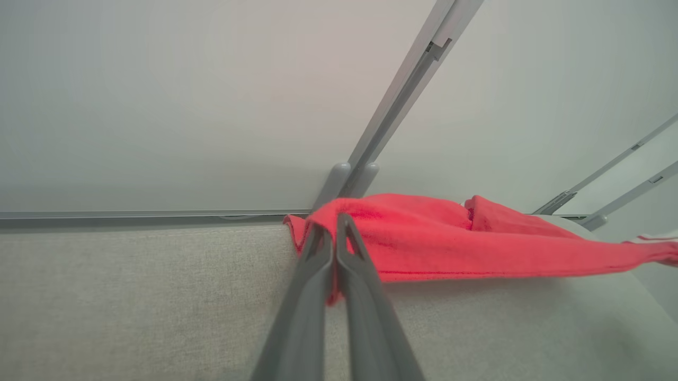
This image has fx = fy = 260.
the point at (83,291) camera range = 14.7 centimetres
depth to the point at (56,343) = 12.9 centimetres
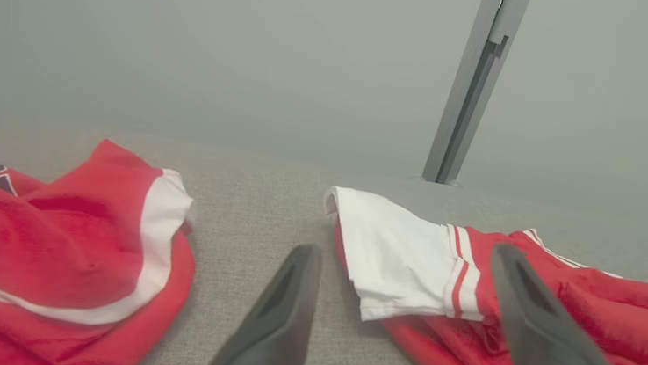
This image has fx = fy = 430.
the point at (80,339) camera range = 17.8 centimetres
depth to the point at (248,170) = 37.9 centimetres
